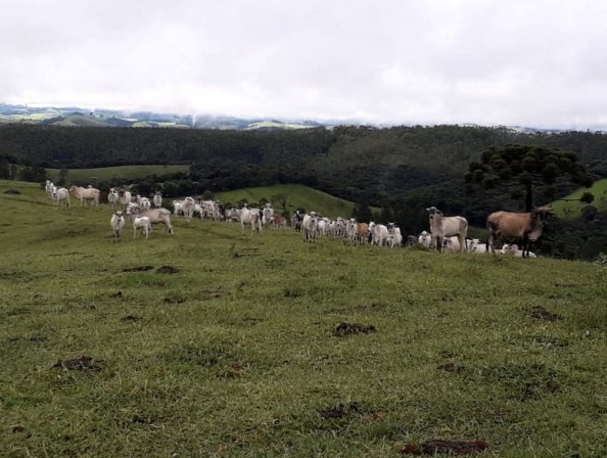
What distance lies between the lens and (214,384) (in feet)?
29.7

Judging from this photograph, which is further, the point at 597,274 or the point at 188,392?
the point at 597,274

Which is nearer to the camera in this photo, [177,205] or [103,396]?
[103,396]

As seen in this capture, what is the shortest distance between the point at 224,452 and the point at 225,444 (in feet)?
0.73

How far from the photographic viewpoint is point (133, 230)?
102 ft

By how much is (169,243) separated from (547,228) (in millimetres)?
20323

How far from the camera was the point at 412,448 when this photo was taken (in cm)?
686

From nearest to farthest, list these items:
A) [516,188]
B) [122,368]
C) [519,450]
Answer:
[519,450] < [122,368] < [516,188]

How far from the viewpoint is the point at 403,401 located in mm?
8321

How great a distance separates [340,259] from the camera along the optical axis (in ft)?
69.7

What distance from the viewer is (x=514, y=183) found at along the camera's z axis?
3767 centimetres

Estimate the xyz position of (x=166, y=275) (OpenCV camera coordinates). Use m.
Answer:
(-4.08, 1.38, 17.85)

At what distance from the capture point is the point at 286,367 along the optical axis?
32.4ft

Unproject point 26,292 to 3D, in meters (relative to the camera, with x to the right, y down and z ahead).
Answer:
(-7.35, 1.69, 15.96)

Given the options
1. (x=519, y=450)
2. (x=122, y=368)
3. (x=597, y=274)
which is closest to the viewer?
(x=519, y=450)

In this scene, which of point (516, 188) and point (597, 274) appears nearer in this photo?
point (597, 274)

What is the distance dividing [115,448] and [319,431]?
2420 mm

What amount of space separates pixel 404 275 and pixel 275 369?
887cm

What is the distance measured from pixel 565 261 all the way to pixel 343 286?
12264 millimetres

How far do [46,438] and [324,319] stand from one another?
6.72 metres

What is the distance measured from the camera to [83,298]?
1494cm

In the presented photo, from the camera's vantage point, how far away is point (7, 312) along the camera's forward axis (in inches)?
534

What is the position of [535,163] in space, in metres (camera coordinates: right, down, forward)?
(13.85, -3.92, 35.56)
